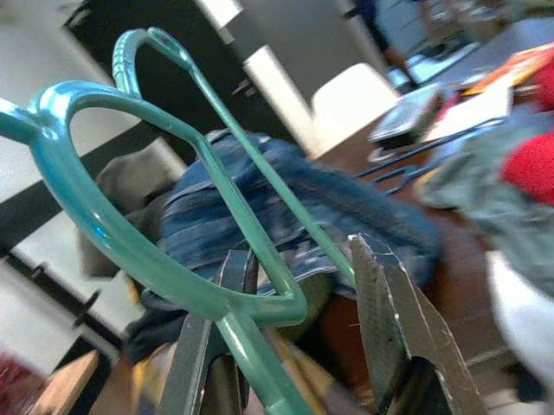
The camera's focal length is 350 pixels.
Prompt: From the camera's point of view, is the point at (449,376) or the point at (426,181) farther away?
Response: Looks like the point at (426,181).

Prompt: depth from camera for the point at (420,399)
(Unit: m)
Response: Looks like 0.066 m.

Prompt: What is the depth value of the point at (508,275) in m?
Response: 0.321 m or so.

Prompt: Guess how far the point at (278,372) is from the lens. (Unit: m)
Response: It's about 0.065 m away.

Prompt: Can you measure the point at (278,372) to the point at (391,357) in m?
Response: 0.024 m or so.

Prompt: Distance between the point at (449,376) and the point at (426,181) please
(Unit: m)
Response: Around 0.446 m, point to point.

